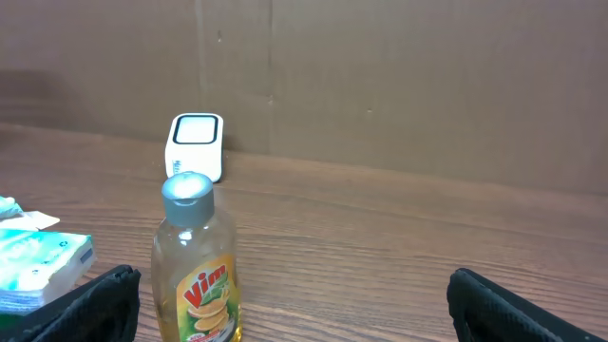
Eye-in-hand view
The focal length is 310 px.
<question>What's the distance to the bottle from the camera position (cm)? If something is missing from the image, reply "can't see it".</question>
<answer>20.1</answer>
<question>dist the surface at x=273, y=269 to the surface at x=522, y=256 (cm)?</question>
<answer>32.7</answer>
